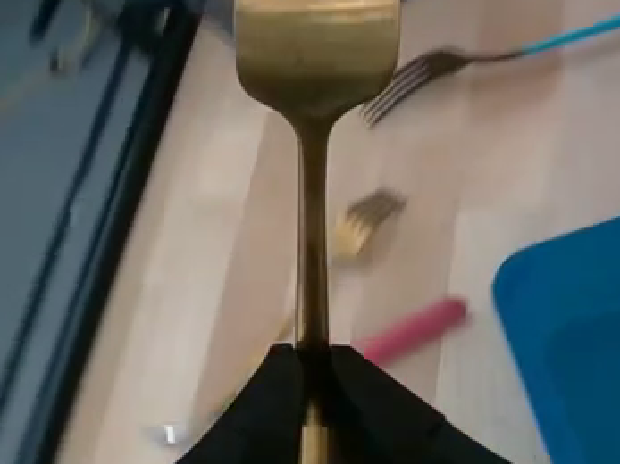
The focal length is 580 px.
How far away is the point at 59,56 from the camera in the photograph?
2483mm

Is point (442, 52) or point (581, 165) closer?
point (581, 165)

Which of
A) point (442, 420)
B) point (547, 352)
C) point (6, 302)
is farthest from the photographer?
point (6, 302)

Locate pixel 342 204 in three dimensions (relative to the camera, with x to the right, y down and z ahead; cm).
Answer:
(1.8, -1.6, 35.8)

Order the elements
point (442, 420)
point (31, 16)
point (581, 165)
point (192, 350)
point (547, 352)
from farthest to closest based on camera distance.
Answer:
point (31, 16), point (192, 350), point (581, 165), point (547, 352), point (442, 420)

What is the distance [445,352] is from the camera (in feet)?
0.95

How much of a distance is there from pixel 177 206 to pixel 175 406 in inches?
5.92

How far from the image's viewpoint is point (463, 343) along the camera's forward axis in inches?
11.29

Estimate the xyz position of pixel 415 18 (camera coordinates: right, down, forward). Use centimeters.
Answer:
(6.9, -14.2, 40.3)

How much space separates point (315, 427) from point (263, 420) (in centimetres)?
2.6

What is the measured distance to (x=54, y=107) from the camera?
230.4cm

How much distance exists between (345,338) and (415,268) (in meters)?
0.05

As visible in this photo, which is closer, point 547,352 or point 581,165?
point 547,352

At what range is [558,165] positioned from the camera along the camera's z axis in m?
0.31

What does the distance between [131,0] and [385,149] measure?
30.8cm

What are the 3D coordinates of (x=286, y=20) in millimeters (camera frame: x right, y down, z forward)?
(-4, -34, 96)

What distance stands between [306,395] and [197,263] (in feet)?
1.01

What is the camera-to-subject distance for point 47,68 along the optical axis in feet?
8.16

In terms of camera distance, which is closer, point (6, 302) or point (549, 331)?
point (549, 331)

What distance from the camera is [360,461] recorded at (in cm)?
7.6

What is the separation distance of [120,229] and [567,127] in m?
0.30

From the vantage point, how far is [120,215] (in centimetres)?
43.2

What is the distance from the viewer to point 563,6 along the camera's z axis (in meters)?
0.35
